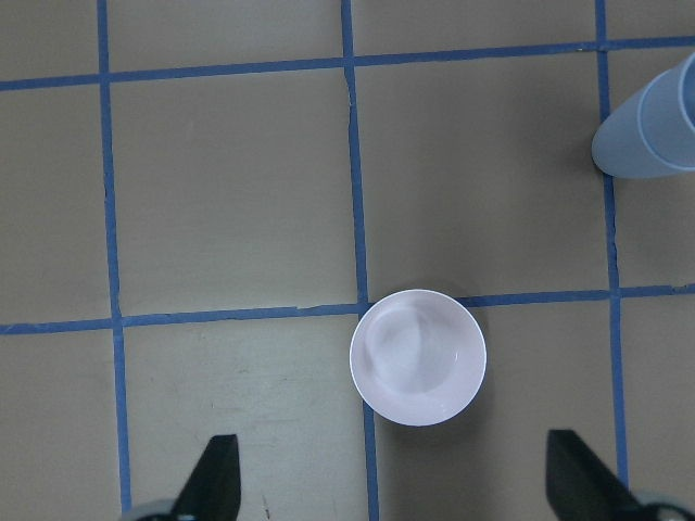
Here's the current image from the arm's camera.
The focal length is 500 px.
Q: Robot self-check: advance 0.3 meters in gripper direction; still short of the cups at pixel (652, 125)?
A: No.
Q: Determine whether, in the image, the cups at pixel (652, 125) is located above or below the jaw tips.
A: Above.
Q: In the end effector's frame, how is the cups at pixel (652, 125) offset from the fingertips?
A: 214 millimeters right, 137 millimeters up, 229 millimeters forward.
